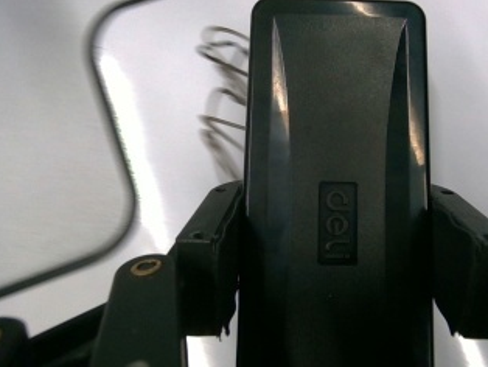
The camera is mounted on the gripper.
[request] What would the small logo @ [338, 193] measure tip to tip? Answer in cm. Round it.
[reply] 2 centimeters
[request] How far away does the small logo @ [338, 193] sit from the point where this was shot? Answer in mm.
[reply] 77 millimeters
